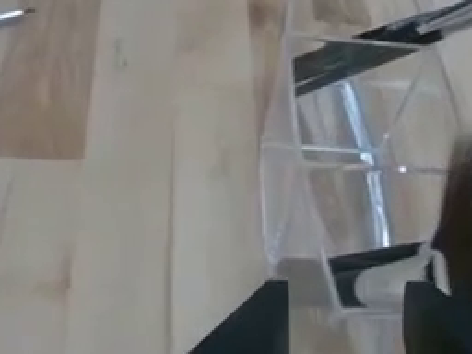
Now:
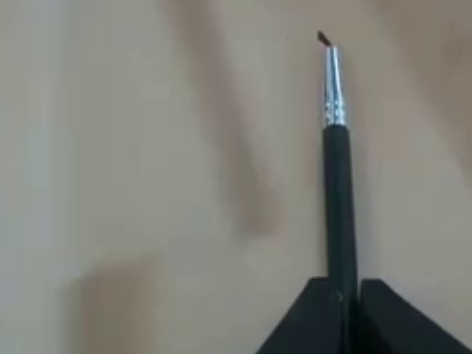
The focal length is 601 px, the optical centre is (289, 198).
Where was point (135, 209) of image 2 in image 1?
out of view
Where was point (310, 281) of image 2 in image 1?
on the gripper
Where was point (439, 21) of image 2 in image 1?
out of view
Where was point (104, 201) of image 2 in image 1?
out of view
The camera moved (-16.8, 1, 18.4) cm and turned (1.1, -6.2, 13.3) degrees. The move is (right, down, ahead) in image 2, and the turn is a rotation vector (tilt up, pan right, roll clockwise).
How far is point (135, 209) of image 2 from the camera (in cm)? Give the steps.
Match in image 1: out of view, so can't triangulate
Depth: about 11.8 cm
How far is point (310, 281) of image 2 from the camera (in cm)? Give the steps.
Match in image 1: it moves with the camera, so can't triangulate
Depth: about 10.6 cm
